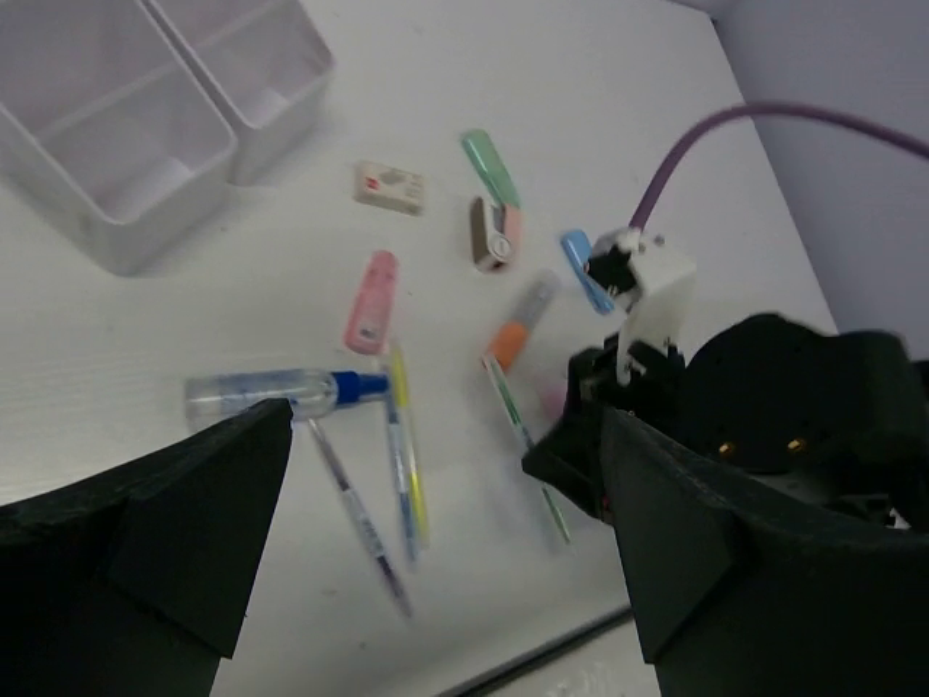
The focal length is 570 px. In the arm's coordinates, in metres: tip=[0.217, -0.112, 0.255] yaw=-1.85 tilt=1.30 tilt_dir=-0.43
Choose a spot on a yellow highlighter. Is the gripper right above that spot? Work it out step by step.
Yellow highlighter: at (398, 371)
Spot straight below the gripper: (259, 509)
Gap right in the image ~ 0.085 m
Gap up in the image ~ 0.105 m
Image right, in the arm's axes = (cos(yaw), sin(yaw)) = (cos(-1.85), sin(-1.85)) = (-0.276, -0.961)
Image up, in the arm's axes = (-sin(yaw), cos(yaw)) = (0.961, -0.276)
Move = gap right * image right + gap up * image up = 0.085 * (-0.276, -0.961) + 0.105 * (0.961, -0.276) = (0.077, -0.111) m
Target = tip + move = (0.217, -0.112) + (0.077, -0.111) = (0.294, -0.223) m
Length of the move = sqrt(0.077**2 + (-0.111)**2) = 0.135 m
Lined up (within 0.02 m)? 0.135 >= 0.02, so no
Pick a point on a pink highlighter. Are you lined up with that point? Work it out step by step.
Pink highlighter: at (366, 333)
Spot straight below the gripper: (259, 509)
Gap right in the image ~ 0.055 m
Gap up in the image ~ 0.124 m
Image right, in the arm's axes = (cos(yaw), sin(yaw)) = (cos(-1.85), sin(-1.85)) = (-0.276, -0.961)
Image up, in the arm's axes = (-sin(yaw), cos(yaw)) = (0.961, -0.276)
Move = gap right * image right + gap up * image up = 0.055 * (-0.276, -0.961) + 0.124 * (0.961, -0.276) = (0.104, -0.087) m
Target = tip + move = (0.217, -0.112) + (0.104, -0.087) = (0.321, -0.199) m
Length of the move = sqrt(0.104**2 + (-0.087)**2) = 0.136 m
Lined up (within 0.02 m)? 0.136 >= 0.02, so no
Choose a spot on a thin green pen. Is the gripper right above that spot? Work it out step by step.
Thin green pen: at (491, 366)
Spot straight below the gripper: (259, 509)
Gap right in the image ~ 0.164 m
Gap up in the image ~ 0.122 m
Image right, in the arm's axes = (cos(yaw), sin(yaw)) = (cos(-1.85), sin(-1.85)) = (-0.276, -0.961)
Image up, in the arm's axes = (-sin(yaw), cos(yaw)) = (0.961, -0.276)
Move = gap right * image right + gap up * image up = 0.164 * (-0.276, -0.961) + 0.122 * (0.961, -0.276) = (0.072, -0.191) m
Target = tip + move = (0.217, -0.112) + (0.072, -0.191) = (0.289, -0.303) m
Length of the move = sqrt(0.072**2 + (-0.191)**2) = 0.204 m
Lined up (within 0.02 m)? 0.204 >= 0.02, so no
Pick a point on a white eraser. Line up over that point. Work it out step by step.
White eraser: at (385, 188)
Spot straight below the gripper: (259, 509)
Gap right in the image ~ 0.059 m
Gap up in the image ~ 0.249 m
Image right, in the arm's axes = (cos(yaw), sin(yaw)) = (cos(-1.85), sin(-1.85)) = (-0.276, -0.961)
Image up, in the arm's axes = (-sin(yaw), cos(yaw)) = (0.961, -0.276)
Move = gap right * image right + gap up * image up = 0.059 * (-0.276, -0.961) + 0.249 * (0.961, -0.276) = (0.223, -0.125) m
Target = tip + move = (0.217, -0.112) + (0.223, -0.125) = (0.440, -0.237) m
Length of the move = sqrt(0.223**2 + (-0.125)**2) = 0.256 m
Lined up before moving (within 0.02 m)? 0.256 >= 0.02, so no
